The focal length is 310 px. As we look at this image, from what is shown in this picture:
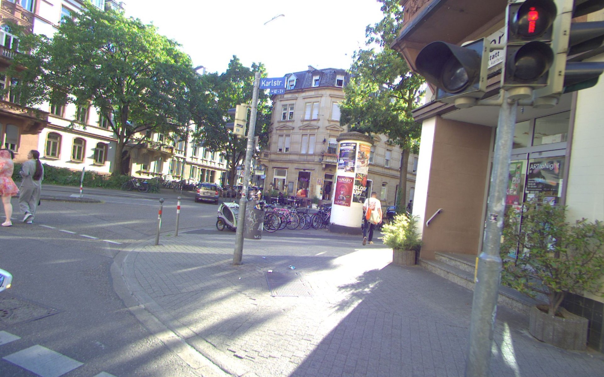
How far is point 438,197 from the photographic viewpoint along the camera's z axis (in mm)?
6692

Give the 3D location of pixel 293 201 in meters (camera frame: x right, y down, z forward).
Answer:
(-0.94, 0.43, 30.40)

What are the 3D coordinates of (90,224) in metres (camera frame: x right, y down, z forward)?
(-6.00, 0.74, 8.74)

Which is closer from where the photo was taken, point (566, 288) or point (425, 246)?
point (566, 288)

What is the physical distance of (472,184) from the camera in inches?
268

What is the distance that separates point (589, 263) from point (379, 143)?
111 ft

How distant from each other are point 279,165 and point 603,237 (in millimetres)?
33428

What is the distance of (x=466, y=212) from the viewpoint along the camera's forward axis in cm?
682

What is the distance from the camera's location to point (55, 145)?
99.2ft

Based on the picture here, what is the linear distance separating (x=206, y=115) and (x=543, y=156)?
90.8 feet

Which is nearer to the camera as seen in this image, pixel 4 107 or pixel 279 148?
pixel 4 107

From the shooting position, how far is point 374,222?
390 inches

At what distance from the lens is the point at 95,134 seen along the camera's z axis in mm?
33086

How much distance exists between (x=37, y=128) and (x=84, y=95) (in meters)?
11.6

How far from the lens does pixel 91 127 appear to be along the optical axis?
32664mm

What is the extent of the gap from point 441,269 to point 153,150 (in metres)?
40.6

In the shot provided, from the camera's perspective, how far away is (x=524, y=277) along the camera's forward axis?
3624 mm

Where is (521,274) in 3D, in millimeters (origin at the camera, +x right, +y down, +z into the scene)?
(2557, 875, 3633)

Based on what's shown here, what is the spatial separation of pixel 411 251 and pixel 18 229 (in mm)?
8637

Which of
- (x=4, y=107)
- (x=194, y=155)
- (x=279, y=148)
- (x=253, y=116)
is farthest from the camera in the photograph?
(x=194, y=155)

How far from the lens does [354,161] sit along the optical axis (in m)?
13.1

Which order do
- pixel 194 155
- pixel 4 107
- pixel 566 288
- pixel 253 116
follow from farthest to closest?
pixel 194 155, pixel 4 107, pixel 253 116, pixel 566 288

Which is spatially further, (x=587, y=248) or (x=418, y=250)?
(x=418, y=250)
